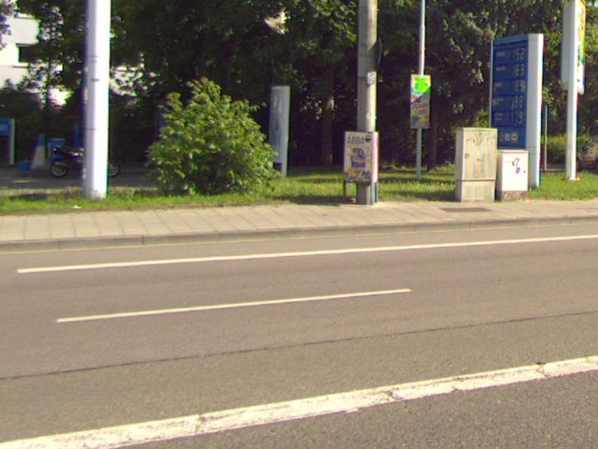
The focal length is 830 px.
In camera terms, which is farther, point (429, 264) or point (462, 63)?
point (462, 63)

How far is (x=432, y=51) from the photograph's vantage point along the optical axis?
2376 cm

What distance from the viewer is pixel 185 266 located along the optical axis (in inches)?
384

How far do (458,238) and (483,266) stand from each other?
2.54 metres

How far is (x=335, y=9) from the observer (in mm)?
20009

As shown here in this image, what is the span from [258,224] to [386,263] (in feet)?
11.9

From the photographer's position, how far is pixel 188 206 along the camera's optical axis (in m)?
14.3

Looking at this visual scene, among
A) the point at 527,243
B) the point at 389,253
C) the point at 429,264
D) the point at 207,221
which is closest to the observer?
the point at 429,264

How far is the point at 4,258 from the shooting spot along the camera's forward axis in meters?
10.6

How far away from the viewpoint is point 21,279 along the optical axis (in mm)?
9196

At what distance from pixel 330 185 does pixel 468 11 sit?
6.71m

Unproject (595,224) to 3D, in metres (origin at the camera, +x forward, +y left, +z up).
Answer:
(12.88, -4.78, -0.06)

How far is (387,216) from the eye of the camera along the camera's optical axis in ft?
44.0

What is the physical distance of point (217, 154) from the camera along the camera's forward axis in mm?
15990

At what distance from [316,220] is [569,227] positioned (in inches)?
154

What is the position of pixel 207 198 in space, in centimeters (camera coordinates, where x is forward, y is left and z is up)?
(1479, 146, 45)

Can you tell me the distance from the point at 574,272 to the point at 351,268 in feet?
7.91

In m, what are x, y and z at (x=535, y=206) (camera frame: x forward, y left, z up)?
(14.50, -4.22, 0.26)

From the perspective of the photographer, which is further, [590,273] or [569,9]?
[569,9]

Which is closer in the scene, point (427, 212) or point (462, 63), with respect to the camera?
point (427, 212)

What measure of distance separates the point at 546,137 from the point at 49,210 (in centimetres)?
4016

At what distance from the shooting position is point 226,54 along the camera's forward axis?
23.7 meters

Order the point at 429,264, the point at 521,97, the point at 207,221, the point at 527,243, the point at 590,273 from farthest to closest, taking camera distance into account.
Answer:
the point at 521,97 > the point at 207,221 > the point at 527,243 > the point at 429,264 > the point at 590,273
